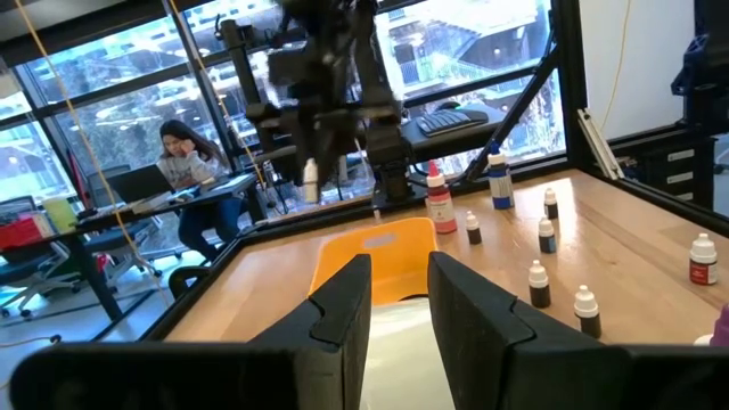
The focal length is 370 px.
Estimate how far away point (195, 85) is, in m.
3.253
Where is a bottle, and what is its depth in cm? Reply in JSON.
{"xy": [702, 262], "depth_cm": 37.3}
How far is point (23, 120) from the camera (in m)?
3.225
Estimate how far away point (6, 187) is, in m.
3.347
